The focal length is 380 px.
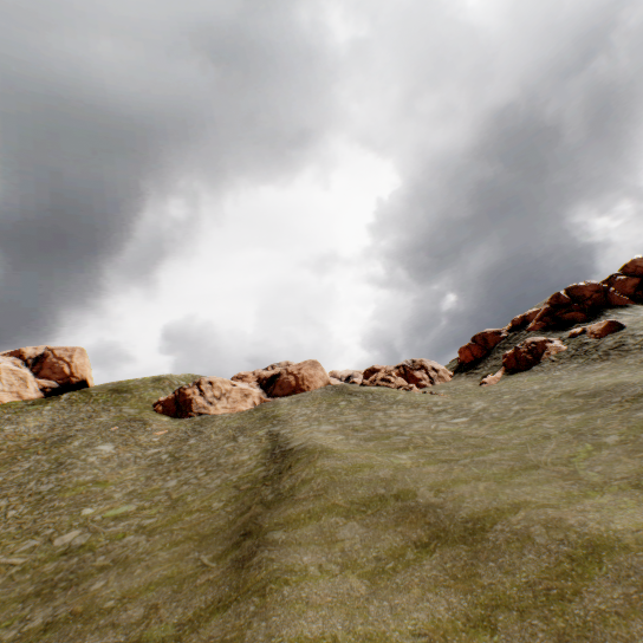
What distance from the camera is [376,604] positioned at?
9411mm

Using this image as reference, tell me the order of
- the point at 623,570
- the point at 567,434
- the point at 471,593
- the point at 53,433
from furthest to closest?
the point at 53,433, the point at 567,434, the point at 471,593, the point at 623,570

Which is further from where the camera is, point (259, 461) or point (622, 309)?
point (622, 309)

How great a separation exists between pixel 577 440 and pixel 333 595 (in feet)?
45.3

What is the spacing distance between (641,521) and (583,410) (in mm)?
13545

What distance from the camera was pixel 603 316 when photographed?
41.3 m

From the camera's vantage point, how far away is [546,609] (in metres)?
7.81

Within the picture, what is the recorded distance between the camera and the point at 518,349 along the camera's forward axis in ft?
138

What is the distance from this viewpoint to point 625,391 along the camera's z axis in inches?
834

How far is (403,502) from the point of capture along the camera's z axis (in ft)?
46.6

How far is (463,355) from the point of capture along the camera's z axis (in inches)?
2247

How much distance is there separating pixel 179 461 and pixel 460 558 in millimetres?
26552

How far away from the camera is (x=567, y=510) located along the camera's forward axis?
10895 mm

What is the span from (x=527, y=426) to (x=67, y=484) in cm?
3257

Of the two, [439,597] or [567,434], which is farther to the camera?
[567,434]

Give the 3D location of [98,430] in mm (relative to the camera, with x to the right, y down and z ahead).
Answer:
(-25328, 12673, 44790)

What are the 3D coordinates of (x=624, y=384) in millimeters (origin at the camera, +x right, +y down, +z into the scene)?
(18925, 4007, 22363)

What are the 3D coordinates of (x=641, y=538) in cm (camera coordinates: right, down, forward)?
(781, 531, 867)

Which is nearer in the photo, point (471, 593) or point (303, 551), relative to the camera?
point (471, 593)

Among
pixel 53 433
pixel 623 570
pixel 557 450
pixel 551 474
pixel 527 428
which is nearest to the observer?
pixel 623 570

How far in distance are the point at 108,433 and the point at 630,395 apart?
156 ft

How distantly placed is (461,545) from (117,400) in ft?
207

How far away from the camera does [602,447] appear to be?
1547 centimetres
